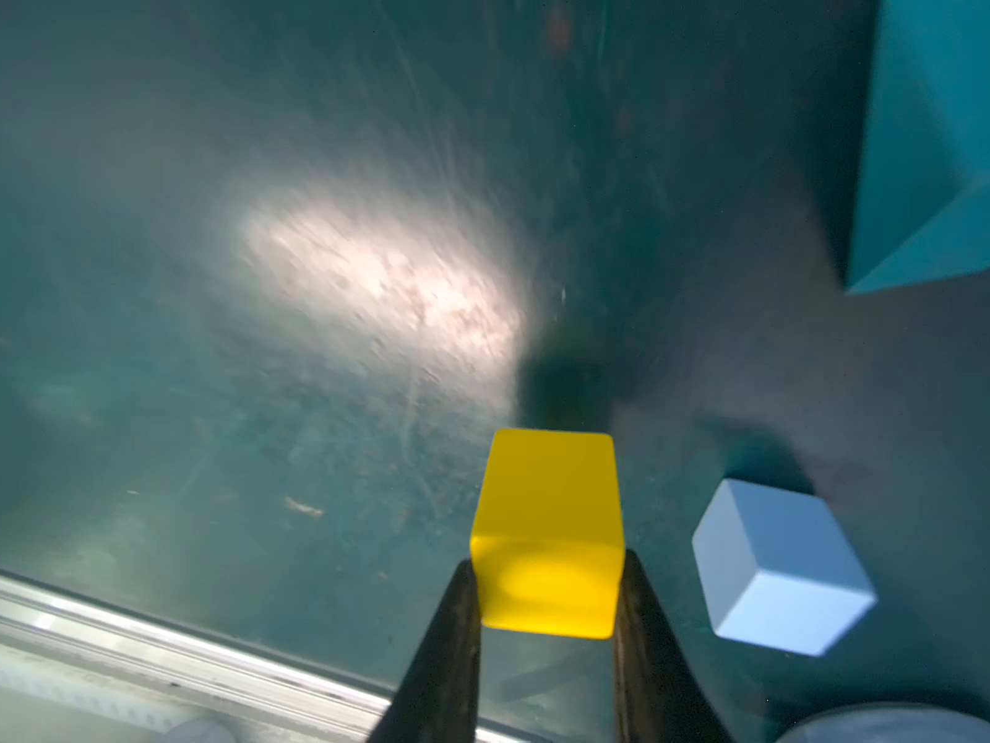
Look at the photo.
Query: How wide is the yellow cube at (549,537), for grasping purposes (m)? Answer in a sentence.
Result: To fit around the yellow cube at (549,537), the fingers should spread 0.029 m.
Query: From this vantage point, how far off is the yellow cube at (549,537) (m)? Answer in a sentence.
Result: The yellow cube at (549,537) appears at a camera distance of 0.078 m.
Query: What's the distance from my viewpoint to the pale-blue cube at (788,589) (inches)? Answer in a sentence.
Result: Measured from the camera, the pale-blue cube at (788,589) is 4.1 in away.
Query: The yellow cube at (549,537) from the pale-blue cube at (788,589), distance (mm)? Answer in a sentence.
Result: Measured in 3D, the distance from the yellow cube at (549,537) to the pale-blue cube at (788,589) is 71 mm.
